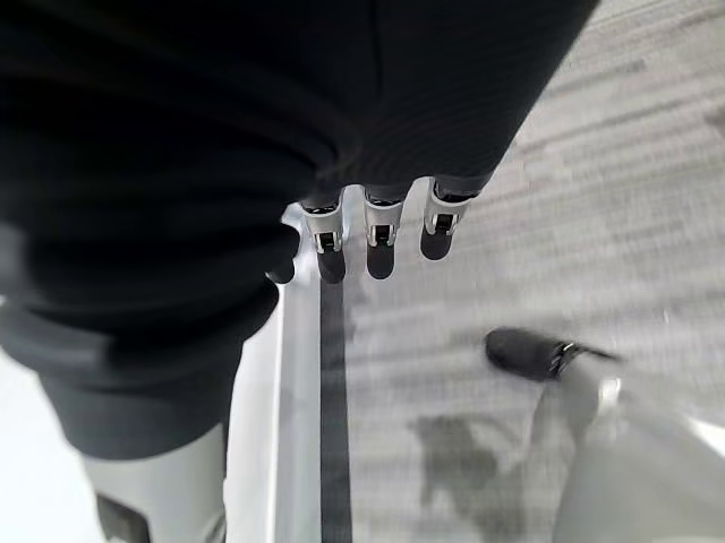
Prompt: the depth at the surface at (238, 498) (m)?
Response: Approx. 0.309 meters

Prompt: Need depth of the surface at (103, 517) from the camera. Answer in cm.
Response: Approx. 6.5 centimeters

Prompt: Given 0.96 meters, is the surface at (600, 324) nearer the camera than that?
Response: Yes

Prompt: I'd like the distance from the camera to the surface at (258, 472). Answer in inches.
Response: Approx. 12.9 inches

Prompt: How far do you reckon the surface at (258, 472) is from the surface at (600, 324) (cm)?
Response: Approx. 54.0 centimeters

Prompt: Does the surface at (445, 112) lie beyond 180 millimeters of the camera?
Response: No

